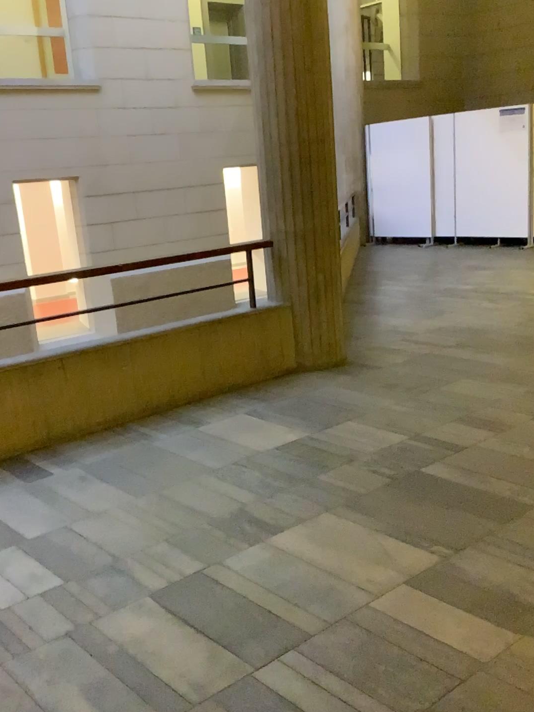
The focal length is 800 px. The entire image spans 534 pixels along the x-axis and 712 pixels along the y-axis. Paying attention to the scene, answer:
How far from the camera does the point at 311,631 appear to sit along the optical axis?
8.08 feet

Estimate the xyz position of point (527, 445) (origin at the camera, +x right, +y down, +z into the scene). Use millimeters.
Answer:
(1263, 433, 3866)

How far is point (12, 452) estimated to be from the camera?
4.30 m

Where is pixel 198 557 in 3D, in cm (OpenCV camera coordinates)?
(-26, 76, 302)

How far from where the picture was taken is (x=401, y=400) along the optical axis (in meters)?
4.73

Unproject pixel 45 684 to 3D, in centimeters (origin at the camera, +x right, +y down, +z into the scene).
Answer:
(-64, 95, 230)

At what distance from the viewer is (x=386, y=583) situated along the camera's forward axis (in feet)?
8.90

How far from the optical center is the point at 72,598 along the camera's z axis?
276 cm

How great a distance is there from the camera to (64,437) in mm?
4487

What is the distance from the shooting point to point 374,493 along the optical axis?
3452 mm

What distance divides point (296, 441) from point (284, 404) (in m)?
0.67

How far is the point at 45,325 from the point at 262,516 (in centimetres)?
190

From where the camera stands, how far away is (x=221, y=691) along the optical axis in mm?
2210

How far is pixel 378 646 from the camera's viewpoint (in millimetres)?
2363
